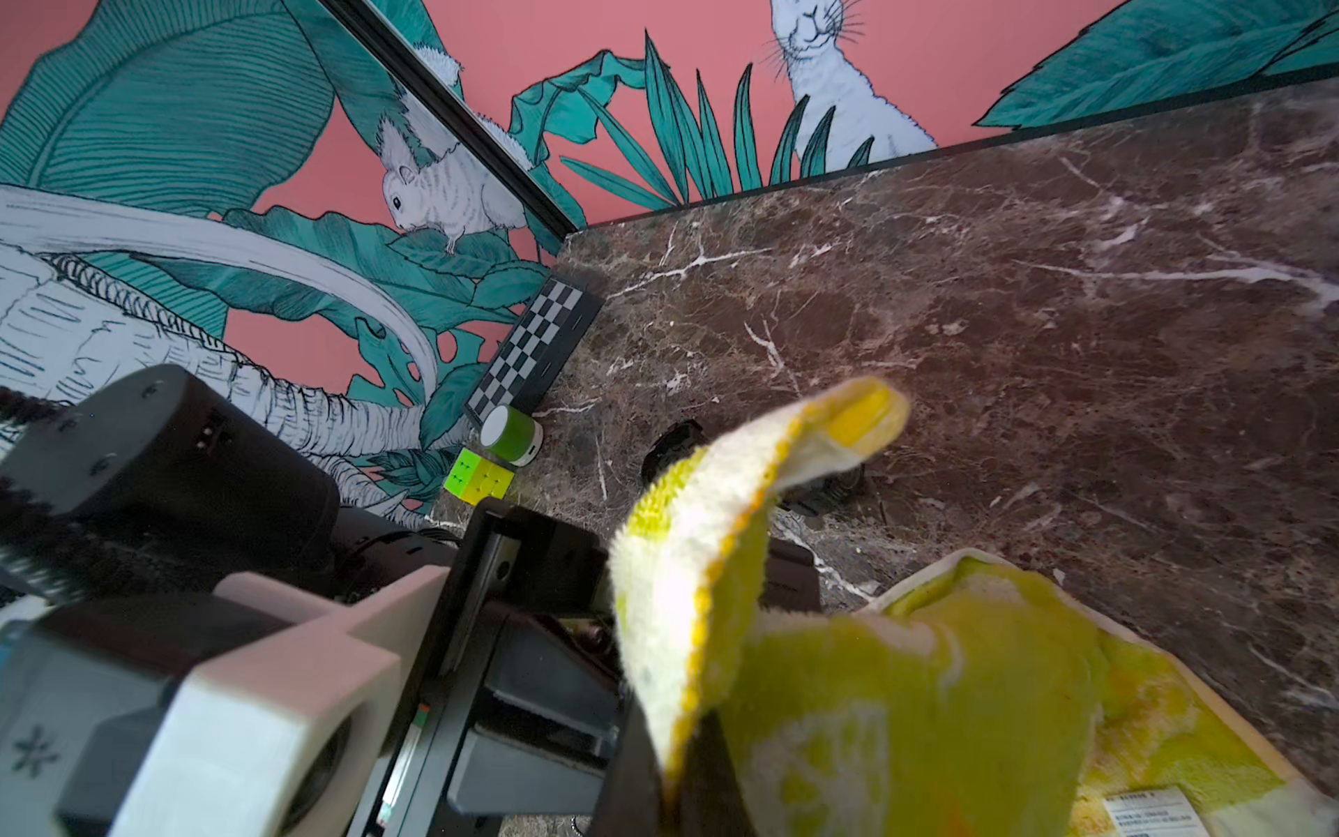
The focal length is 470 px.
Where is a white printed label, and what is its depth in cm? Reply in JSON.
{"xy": [1151, 812], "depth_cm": 21.1}
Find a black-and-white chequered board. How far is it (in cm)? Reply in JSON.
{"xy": [541, 341], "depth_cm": 65.7}
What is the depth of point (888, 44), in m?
0.41
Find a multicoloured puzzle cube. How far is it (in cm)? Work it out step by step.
Location: (476, 480)
Edges: (453, 467), (504, 495)
Span in the image = √((504 - 453)² + (495 - 467)²) = 58 px
Real span ≈ 7.3 cm
Distance from the camera = focal length · real span / span in the image = 470 · 7.3 / 58 = 59.2 cm
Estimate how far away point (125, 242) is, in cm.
50.5
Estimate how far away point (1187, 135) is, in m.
0.32
